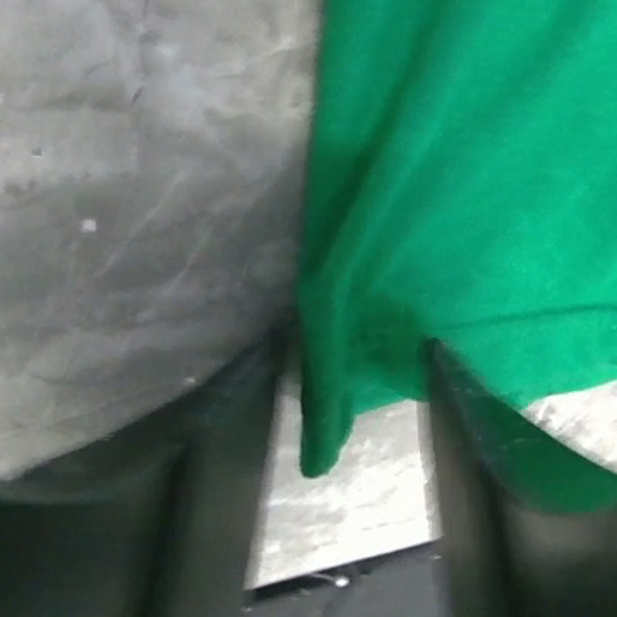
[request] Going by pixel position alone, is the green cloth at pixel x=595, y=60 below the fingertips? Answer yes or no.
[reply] no
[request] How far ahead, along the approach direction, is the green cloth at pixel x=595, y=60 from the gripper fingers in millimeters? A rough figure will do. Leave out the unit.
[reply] 52
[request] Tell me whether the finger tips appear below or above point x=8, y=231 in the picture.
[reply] below
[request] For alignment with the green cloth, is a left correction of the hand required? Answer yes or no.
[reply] no
